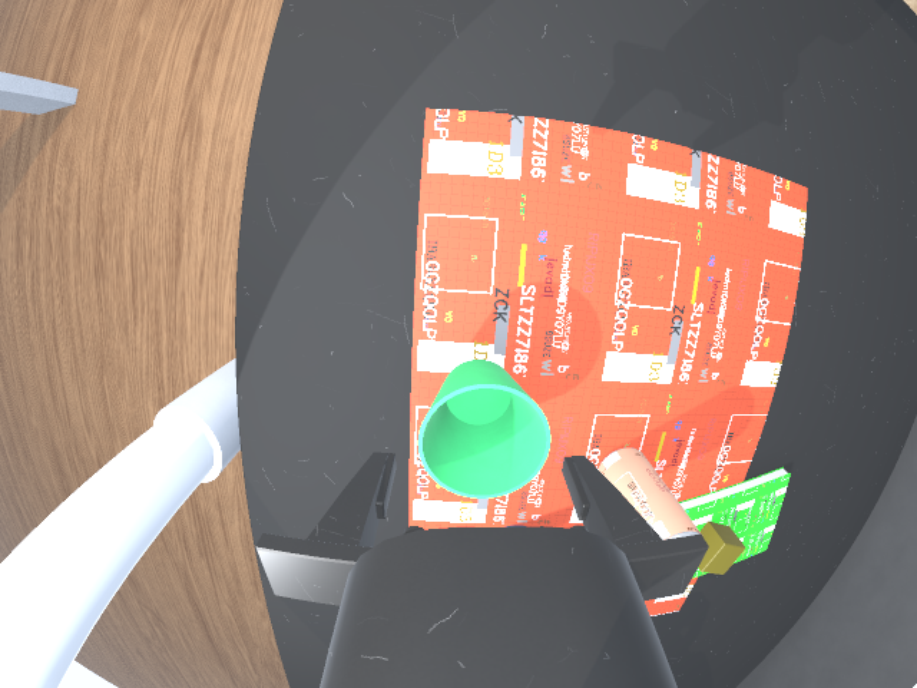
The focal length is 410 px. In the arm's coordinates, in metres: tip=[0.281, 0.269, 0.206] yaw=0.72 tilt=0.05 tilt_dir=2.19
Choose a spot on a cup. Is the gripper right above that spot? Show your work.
Cup: pixel (483, 433)
Spot straight below the gripper: (466, 324)
Gap right in the picture ≈ 0.017 m
Gap up in the picture ≈ -0.090 m
Picture right, in the arm's axes = (cos(yaw), sin(yaw)) = (cos(0.72), sin(0.72)) = (0.752, 0.659)
Picture up, in the arm's axes = (-sin(yaw), cos(yaw)) = (-0.659, 0.752)
Move = gap right × picture right + gap up × picture up = 0.017 × (0.752, 0.659) + (-0.090) × (-0.659, 0.752) = (0.072, -0.056) m
New position = tip + move = (0.281, 0.269) + (0.072, -0.056) = (0.353, 0.213) m
Length of the move = √(0.072² + (-0.056)²) = 0.091 m
Lined up (within 0.02 m)? 0.091 ≥ 0.02, so no
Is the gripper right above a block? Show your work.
Block: pixel (719, 548)
Spot straight below the gripper: (466, 324)
Gap right in the picture ≈ 0.280 m
Gap up in the picture ≈ -0.219 m
Picture right, in the arm's axes = (cos(yaw), sin(yaw)) = (cos(0.72), sin(0.72)) = (0.752, 0.659)
Picture up, in the arm's axes = (-sin(yaw), cos(yaw)) = (-0.659, 0.752)
Move = gap right × picture right + gap up × picture up = 0.280 × (0.752, 0.659) + (-0.219) × (-0.659, 0.752) = (0.355, 0.020) m
New position = tip + move = (0.281, 0.269) + (0.355, 0.020) = (0.636, 0.289) m
Length of the move = √(0.355² + 0.020²) = 0.356 m
Lined up (within 0.02 m)? 0.356 ≥ 0.02, so no
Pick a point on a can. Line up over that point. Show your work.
Can: pixel (646, 493)
Spot straight below the gripper: (466, 324)
Gap right in the picture ≈ 0.148 m
Gap up in the picture ≈ -0.115 m
Picture right, in the arm's axes = (cos(yaw), sin(yaw)) = (cos(0.72), sin(0.72)) = (0.752, 0.659)
Picture up, in the arm's axes = (-sin(yaw), cos(yaw)) = (-0.659, 0.752)
Move = gap right × picture right + gap up × picture up = 0.148 × (0.752, 0.659) + (-0.115) × (-0.659, 0.752) = (0.187, 0.011) m
New position = tip + move = (0.281, 0.269) + (0.187, 0.011) = (0.468, 0.280) m
Length of the move = √(0.187² + 0.011²) = 0.187 m
Already lined up (within 0.02 m)? 0.187 ≥ 0.02, so no
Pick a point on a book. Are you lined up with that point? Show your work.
Book: pixel (742, 510)
Spot straight below the gripper: (466, 324)
Gap right in the picture ≈ 0.337 m
Gap up in the picture ≈ -0.208 m
Picture right, in the arm's axes = (cos(yaw), sin(yaw)) = (cos(0.72), sin(0.72)) = (0.752, 0.659)
Picture up, in the arm's axes = (-sin(yaw), cos(yaw)) = (-0.659, 0.752)
Move = gap right × picture right + gap up × picture up = 0.337 × (0.752, 0.659) + (-0.208) × (-0.659, 0.752) = (0.390, 0.066) m
New position = tip + move = (0.281, 0.269) + (0.390, 0.066) = (0.671, 0.335) m
Length of the move = √(0.390² + 0.066²) = 0.396 m
Lined up (within 0.02 m)? 0.396 ≥ 0.02, so no
